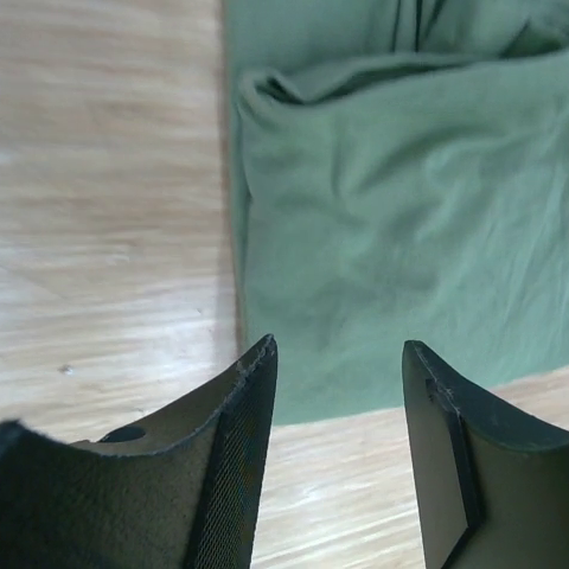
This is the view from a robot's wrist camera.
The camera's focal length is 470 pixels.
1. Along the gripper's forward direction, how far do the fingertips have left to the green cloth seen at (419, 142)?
9.1 cm
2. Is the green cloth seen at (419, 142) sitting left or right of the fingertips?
right
